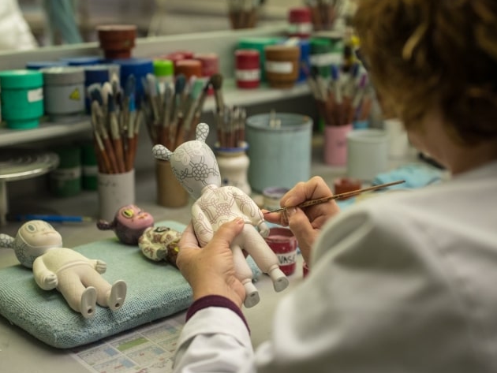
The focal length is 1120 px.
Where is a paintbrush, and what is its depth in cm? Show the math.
Location: (336, 197)
Opposite edges: (262, 211), (404, 180)
Size in the image = √((404 − 262)² + (211 − 180)²) = 145 px
True size ≈ 17.4 cm
Depth = focal length × true size ÷ size in the image = 1120 × 17.4 ÷ 145 = 134.4 cm
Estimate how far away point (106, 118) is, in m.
1.635
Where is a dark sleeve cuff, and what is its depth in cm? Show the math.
Location: (214, 303)
Opposite edges: (192, 303), (244, 315)
Size in the image = √((244 − 192)² + (315 − 303)²) = 53 px
True size ≈ 5.7 cm
Depth = focal length × true size ÷ size in the image = 1120 × 5.7 ÷ 53 = 120.5 cm
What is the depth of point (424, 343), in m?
0.978
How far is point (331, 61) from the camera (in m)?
2.115
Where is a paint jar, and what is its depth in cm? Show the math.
Location: (278, 150)
Opposite edges: (271, 186), (285, 113)
Size in the image = √((285 − 271)² + (186 − 113)²) = 74 px
True size ≈ 12.3 cm
Depth = focal length × true size ÷ size in the image = 1120 × 12.3 ÷ 74 = 186.2 cm
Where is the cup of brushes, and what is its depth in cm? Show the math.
Location: (114, 143)
Opposite edges: (114, 78), (114, 214)
Size in the image = 214 − 78 = 136 px
True size ≈ 20.2 cm
Depth = focal length × true size ÷ size in the image = 1120 × 20.2 ÷ 136 = 166.4 cm
